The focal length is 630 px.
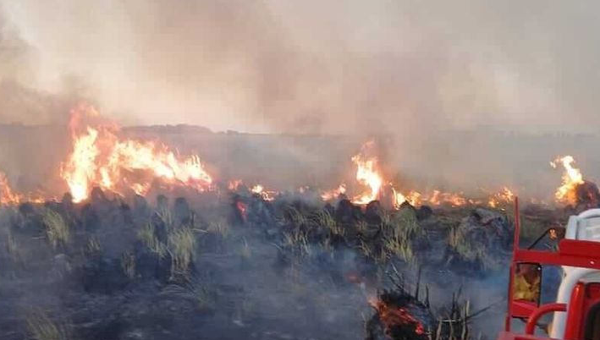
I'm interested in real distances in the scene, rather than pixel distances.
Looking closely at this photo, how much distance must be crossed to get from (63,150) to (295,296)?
13371mm

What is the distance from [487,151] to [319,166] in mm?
7086

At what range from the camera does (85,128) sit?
14.8m

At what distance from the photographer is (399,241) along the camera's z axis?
990 cm

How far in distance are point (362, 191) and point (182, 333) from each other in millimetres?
10089

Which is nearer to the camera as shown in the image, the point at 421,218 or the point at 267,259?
the point at 267,259

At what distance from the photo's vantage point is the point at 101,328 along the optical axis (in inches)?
258

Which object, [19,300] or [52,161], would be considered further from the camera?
[52,161]

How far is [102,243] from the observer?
9.90 meters

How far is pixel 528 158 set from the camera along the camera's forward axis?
2651 cm

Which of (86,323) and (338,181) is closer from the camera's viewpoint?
(86,323)

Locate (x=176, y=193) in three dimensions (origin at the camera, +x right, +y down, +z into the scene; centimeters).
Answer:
(-273, 52, 1378)

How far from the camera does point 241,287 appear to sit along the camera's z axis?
26.5 feet

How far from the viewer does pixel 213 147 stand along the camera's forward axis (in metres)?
27.8

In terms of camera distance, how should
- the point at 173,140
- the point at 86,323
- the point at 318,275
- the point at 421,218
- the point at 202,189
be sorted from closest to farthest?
the point at 86,323 < the point at 318,275 < the point at 421,218 < the point at 202,189 < the point at 173,140

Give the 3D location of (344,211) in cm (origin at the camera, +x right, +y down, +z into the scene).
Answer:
(80, 76, 1153)

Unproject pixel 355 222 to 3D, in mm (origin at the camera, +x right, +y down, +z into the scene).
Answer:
(987, 923, 11275)

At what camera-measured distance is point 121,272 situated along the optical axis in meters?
8.38

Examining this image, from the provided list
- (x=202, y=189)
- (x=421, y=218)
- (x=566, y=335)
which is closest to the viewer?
(x=566, y=335)

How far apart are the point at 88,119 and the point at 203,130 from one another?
13.9 m

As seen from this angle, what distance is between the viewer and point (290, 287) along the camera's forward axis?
8079 mm

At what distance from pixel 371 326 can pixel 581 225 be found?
2.15m

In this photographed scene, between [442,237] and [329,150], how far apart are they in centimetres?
1605
